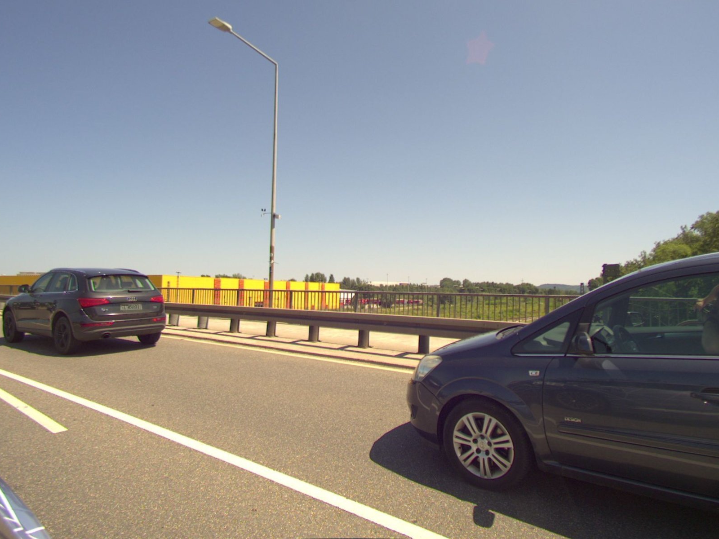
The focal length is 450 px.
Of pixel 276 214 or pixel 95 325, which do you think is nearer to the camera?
pixel 95 325

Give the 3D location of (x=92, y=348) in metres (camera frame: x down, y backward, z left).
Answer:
(1.37, -7.99, 4.78)

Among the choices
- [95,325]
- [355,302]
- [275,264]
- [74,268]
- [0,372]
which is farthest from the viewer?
[275,264]

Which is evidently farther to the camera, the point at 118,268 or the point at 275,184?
the point at 275,184

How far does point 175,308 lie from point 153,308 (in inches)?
16.9

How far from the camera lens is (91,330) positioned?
778cm

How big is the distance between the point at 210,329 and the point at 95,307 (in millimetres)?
4519

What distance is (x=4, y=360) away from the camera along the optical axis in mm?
8016

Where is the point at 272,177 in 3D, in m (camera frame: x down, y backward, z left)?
(-2.94, -14.71, 2.85)

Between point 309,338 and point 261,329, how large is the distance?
3.36 metres

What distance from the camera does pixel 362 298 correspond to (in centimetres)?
1215

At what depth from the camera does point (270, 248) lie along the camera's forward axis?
47.9ft

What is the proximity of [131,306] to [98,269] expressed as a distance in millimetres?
1209

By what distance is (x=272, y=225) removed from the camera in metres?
14.7

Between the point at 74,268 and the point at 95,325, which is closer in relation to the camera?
the point at 95,325

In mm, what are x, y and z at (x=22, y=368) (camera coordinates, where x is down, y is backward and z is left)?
(1556, -7174, 5441)

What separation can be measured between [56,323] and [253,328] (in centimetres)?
501

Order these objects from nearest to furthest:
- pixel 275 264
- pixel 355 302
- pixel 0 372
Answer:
pixel 0 372
pixel 355 302
pixel 275 264

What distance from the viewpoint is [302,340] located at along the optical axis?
9.62 metres

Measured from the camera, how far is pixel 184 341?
1042 cm

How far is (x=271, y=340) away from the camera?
385 inches

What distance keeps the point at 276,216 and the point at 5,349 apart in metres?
7.85

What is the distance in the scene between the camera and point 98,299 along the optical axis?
779cm
